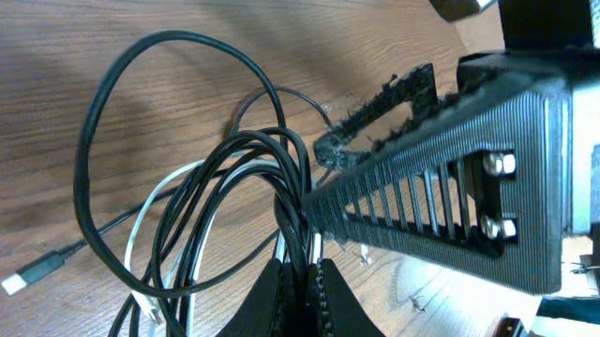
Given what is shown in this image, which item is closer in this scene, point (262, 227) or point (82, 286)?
point (82, 286)

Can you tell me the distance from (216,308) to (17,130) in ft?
0.663

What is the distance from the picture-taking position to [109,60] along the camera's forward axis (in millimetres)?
265

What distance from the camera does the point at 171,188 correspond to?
0.872ft

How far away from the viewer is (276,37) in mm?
387

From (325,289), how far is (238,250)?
0.746 ft

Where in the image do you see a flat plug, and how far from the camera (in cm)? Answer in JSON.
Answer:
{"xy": [27, 274], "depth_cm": 19.9}

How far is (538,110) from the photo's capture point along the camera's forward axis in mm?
71

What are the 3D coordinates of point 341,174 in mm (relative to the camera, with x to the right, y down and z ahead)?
(13, 2, 100)

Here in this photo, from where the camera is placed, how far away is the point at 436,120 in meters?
0.084

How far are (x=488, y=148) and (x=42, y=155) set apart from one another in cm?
27.8

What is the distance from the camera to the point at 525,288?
0.285 ft

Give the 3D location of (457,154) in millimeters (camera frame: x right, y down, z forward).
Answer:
(42, -4, 82)

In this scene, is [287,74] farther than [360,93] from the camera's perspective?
No

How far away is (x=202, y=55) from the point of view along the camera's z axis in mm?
319

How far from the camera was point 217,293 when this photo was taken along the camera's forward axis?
26.4 cm

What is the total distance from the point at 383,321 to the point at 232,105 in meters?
0.305

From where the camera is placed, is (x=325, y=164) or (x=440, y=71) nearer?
(x=325, y=164)
